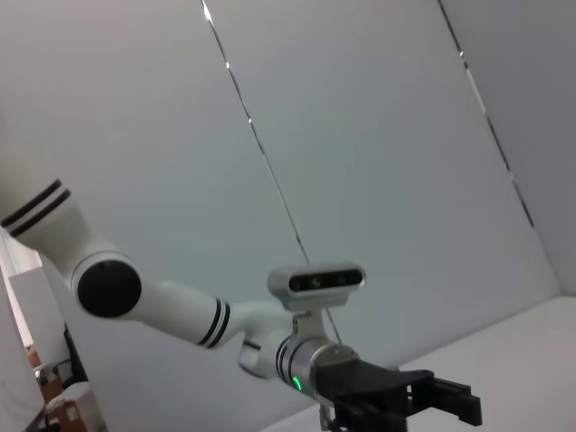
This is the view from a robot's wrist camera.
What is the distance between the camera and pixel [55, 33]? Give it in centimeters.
89.4 cm.
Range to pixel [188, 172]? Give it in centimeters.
92.0 cm.
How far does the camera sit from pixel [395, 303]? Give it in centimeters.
97.0 cm.
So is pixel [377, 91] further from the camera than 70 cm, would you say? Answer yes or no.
Yes.
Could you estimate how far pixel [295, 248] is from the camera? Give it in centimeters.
94.5 cm.
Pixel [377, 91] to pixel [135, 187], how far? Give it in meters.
0.448 m.
